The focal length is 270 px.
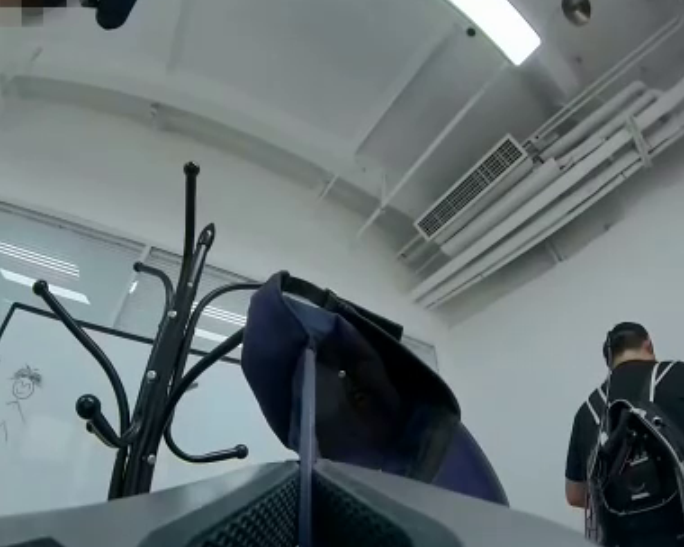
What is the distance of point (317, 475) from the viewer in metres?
0.08

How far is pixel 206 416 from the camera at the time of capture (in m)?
0.73

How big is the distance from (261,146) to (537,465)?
2979 millimetres

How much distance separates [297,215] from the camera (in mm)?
2179

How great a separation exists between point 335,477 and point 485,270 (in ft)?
7.10

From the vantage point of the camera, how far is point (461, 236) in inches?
77.65

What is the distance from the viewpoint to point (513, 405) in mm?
1478

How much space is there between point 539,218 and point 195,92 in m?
2.51

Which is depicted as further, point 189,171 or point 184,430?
point 184,430

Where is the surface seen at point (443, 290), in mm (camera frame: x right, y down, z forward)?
(826, 121, 2184)

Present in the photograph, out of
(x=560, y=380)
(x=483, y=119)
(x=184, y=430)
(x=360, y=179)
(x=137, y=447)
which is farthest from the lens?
(x=360, y=179)

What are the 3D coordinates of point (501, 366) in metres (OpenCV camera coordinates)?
(1.126, 0.596, 1.705)

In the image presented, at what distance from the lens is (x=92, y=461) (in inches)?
17.69

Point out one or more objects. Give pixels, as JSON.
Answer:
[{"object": "cap", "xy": [346, 384]}]

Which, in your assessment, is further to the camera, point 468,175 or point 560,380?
point 468,175

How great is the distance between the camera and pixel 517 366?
1.61 meters

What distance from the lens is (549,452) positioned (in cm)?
114.1

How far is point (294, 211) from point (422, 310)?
134.1 centimetres
